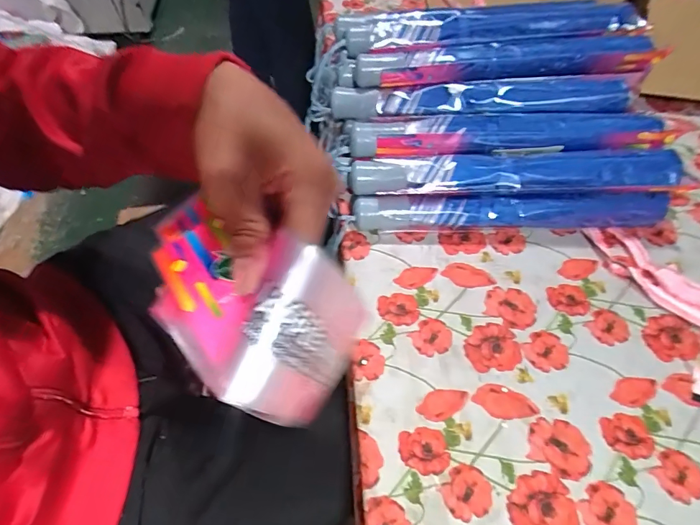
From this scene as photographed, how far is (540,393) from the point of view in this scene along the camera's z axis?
1.218ft

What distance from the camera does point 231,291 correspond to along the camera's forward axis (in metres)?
0.231

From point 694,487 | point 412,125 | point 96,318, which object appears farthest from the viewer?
point 412,125

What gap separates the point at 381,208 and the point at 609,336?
25.6 centimetres

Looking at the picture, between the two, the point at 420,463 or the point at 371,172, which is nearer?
the point at 420,463

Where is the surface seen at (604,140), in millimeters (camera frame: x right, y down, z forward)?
(270, -129, 442)

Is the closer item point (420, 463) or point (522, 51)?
point (420, 463)

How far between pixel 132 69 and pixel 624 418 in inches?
18.29

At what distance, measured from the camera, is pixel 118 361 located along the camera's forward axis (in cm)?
39.5

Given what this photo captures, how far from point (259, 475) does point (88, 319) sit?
0.218 m

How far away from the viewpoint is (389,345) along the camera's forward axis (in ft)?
1.303

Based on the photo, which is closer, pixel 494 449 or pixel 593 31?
pixel 494 449

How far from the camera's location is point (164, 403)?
0.401m

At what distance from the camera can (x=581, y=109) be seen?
1.532 ft

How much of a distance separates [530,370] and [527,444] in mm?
65

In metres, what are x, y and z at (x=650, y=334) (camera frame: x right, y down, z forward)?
(0.289, 0.070, 0.402)

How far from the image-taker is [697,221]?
47.6 centimetres

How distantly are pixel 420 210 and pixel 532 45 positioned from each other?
23.5 centimetres

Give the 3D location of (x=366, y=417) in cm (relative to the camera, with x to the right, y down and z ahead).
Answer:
(1.5, 13.4, 36.1)

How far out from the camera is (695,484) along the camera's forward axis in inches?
13.05

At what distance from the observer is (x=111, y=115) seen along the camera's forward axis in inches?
10.37

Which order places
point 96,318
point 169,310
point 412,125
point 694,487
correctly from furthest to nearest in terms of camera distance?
point 412,125
point 96,318
point 694,487
point 169,310

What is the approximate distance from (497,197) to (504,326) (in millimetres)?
137
